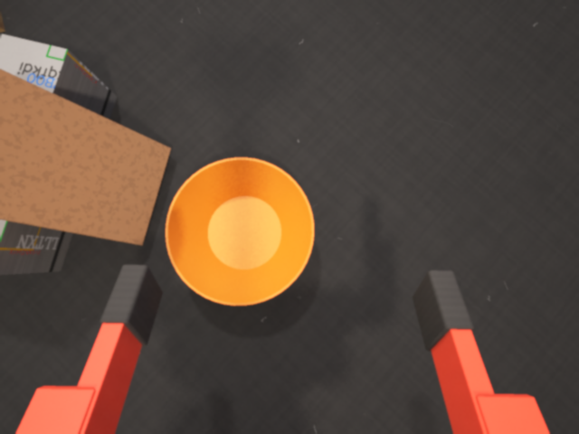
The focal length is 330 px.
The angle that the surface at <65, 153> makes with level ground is 53°.
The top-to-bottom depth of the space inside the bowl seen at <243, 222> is 2 cm.
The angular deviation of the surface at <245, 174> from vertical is 40°.
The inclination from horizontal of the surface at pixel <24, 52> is 0°.
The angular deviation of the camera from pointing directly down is 7°.
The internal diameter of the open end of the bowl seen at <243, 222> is 9 cm.
